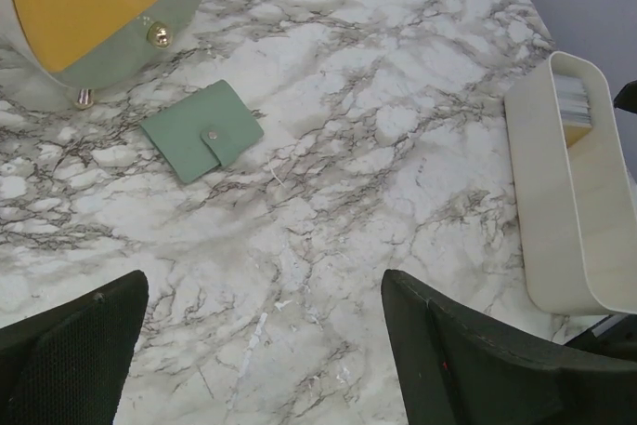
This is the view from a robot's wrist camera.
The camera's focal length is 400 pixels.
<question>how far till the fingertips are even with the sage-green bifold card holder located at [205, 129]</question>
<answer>26 cm more.</answer>
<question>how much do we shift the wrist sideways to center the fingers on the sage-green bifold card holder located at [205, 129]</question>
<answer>For the sage-green bifold card holder located at [205, 129]: 7 cm left.</answer>
